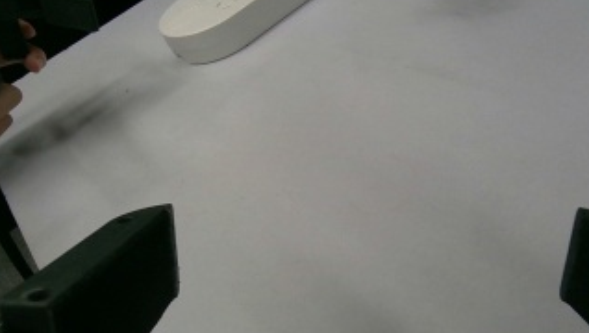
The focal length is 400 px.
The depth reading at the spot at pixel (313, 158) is 24.8 cm.
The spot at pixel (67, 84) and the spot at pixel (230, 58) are 21.2 cm apart.
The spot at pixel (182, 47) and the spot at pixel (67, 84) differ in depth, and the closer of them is the spot at pixel (182, 47).
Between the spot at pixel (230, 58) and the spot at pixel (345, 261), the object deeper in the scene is the spot at pixel (230, 58).
